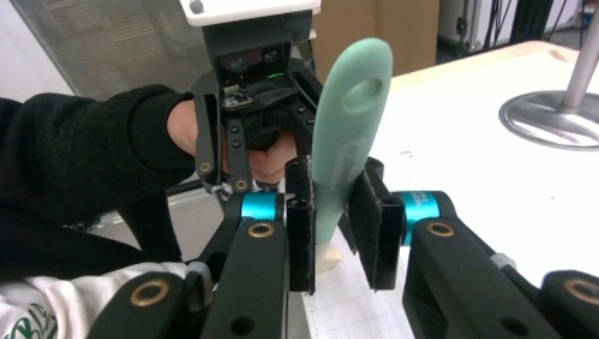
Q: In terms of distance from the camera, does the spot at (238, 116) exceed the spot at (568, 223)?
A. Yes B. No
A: B.
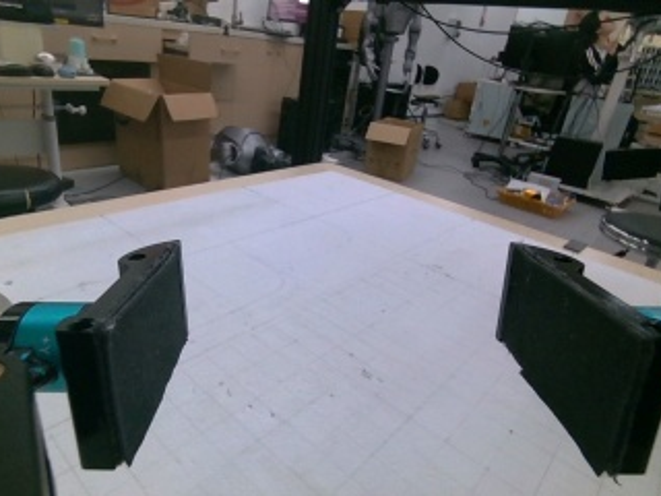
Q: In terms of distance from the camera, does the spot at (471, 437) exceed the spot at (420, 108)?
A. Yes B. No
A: B.
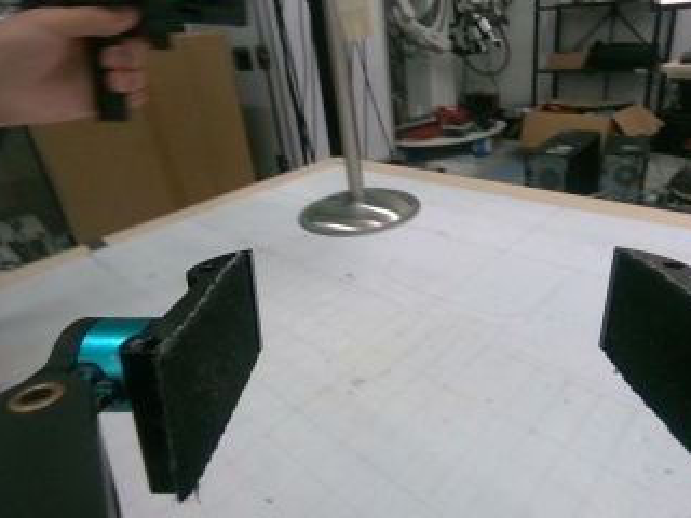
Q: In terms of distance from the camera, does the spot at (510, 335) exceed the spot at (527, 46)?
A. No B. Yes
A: A.
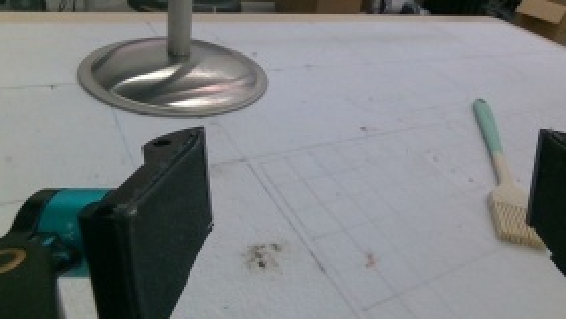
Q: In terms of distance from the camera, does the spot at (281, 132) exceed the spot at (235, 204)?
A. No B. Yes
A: B.
